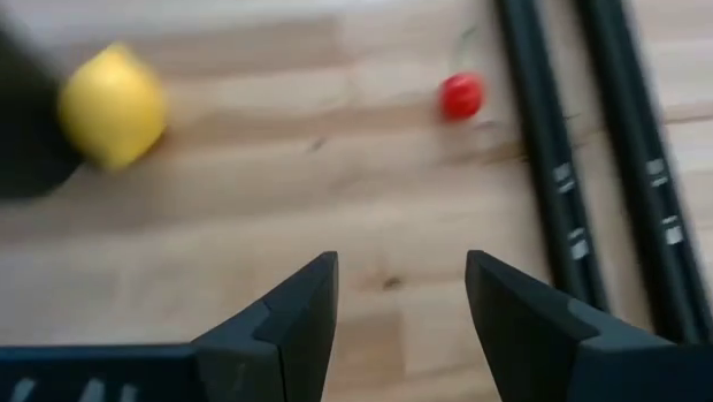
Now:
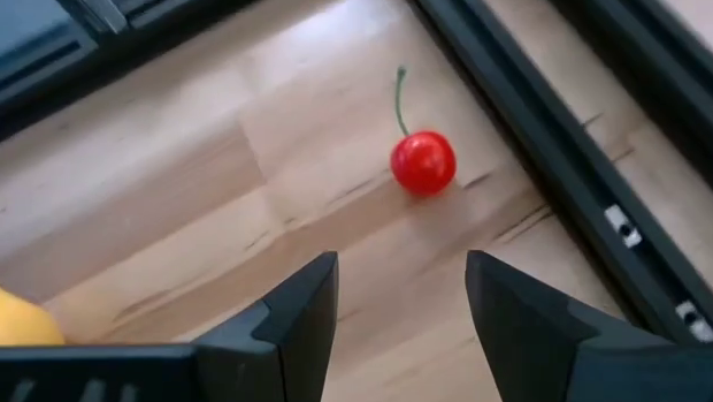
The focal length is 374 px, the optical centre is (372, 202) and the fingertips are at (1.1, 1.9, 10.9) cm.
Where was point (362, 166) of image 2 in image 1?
[418, 83]
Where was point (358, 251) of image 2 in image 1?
[394, 139]
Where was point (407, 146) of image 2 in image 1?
[455, 81]
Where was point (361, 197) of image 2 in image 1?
[409, 104]
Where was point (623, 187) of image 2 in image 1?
[573, 164]
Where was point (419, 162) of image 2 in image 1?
[458, 96]
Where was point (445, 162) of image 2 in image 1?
[476, 101]
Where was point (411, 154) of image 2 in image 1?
[455, 88]
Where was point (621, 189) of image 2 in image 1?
[572, 164]
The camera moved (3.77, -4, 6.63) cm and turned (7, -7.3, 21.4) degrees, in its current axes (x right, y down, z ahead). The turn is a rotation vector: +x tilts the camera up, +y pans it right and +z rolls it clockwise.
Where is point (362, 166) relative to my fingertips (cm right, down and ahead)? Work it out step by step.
In image 1: (418, 83)
Lens distortion: small
With the camera's turn undone = (418, 83) rotated by (-7, 7.3, -21.4) degrees = (426, 112)
Shift in x = 426 − 362 = 64 px
Pixels from centre = 426 − 372 = 54 px
Depth = (focal length × move right − pixels from centre × move ahead) / shift = (374 × 3.77 − 54 × 6.63) / 64 = (1409.98 − 358.02) / 64 = 1051.96 / 64 = 16.4 cm
Right of the camera = (x − centre x) × depth / focal length = (362 − 372) × 16.4 / 374 = -0.4 cm
Down from the camera = (y − centre y) × depth / focal length = (166 − 202) × 16.4 / 374 = -1.6 cm
From the fingertips = (right, down, depth) − fingertips = (-0.4, -1.6, 16.4) − (1.1, 1.9, 10.9) = (-1.5, -3.5, 5.5) cm
Between the fingers? no
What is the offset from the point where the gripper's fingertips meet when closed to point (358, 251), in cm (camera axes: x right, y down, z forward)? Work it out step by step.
In image 1: (394, 139)
Lens distortion: small
With the camera's turn undone = (394, 139) rotated by (-7, 7.3, -21.4) degrees = (425, 171)
Shift in y = 171 − 251 = -80 px
Pixels from centre = 171 − 202 = -31 px
Depth = (focal length × move down − pixels from centre × move ahead) / shift = (374 × (-4) − (-31) × 6.63) / (-80) = (-1496 − (-205.53)) / (-80) = -1290.47 / (-80) = 16.1 cm
Right of the camera = (x − centre x) × depth / focal length = (358 − 372) × 16.1 / 374 = -0.6 cm
Down from the camera = (y − centre y) × depth / focal length = (251 − 202) × 16.1 / 374 = 2.1 cm
From the fingertips = (right, down, depth) − fingertips = (-0.6, 2.1, 16.1) − (1.1, 1.9, 10.9) = (-1.7, 0.2, 5.2) cm
Between the fingers? no
